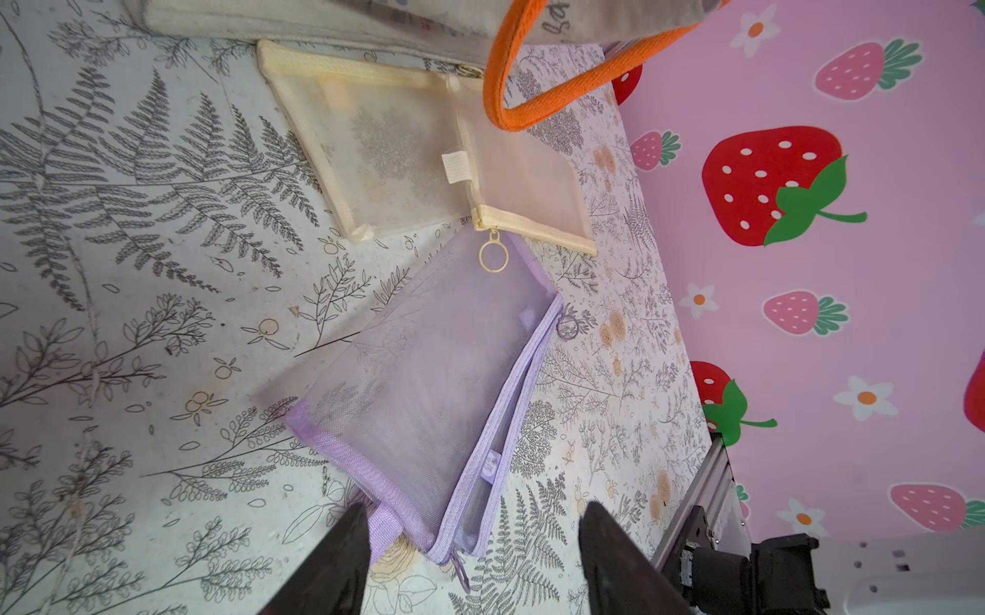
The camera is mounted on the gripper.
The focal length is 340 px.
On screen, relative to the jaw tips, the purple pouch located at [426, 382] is higher.
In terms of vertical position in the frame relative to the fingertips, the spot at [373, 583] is further down.
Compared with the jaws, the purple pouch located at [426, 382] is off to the left.
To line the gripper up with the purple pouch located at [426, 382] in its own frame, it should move 1 inch to the left and 2 inches down.
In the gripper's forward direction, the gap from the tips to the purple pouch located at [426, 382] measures 5 inches.
